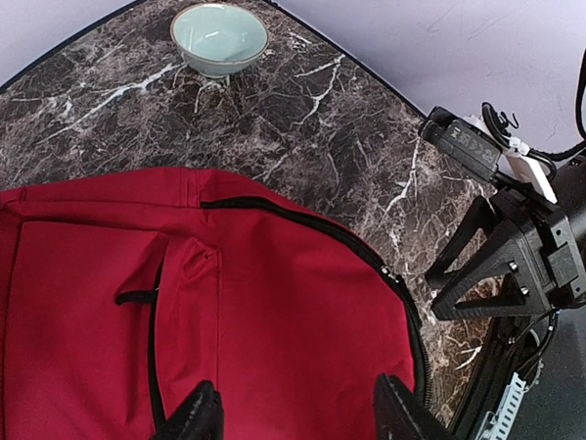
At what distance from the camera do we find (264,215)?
27.1cm

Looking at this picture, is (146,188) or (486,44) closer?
(146,188)

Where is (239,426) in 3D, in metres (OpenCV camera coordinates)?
(-0.044, 0.168, 0.236)

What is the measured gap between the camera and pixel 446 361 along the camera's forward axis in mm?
361

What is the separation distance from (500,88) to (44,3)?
684mm

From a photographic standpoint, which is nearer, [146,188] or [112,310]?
[112,310]

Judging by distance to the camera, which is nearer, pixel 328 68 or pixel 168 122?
pixel 168 122

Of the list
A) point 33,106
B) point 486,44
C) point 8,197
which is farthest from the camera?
point 486,44

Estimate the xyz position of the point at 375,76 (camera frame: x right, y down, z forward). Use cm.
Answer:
(13.9, -24.1, 52.1)

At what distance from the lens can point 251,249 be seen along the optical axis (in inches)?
10.79

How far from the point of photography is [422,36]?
461 mm

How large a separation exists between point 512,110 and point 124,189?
571mm

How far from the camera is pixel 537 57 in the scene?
0.37 metres

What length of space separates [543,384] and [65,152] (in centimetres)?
74.9

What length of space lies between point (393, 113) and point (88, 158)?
422mm

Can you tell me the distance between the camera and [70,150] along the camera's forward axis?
30.8cm

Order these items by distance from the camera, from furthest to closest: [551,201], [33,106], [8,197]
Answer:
1. [33,106]
2. [8,197]
3. [551,201]

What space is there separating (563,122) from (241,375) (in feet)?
1.93

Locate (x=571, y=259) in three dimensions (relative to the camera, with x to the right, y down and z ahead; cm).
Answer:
(16.2, 2.3, 14.7)

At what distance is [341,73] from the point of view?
47.5 centimetres

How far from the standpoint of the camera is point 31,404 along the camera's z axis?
17.9cm

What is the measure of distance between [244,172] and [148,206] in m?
0.12

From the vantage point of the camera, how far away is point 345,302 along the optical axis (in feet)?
0.71
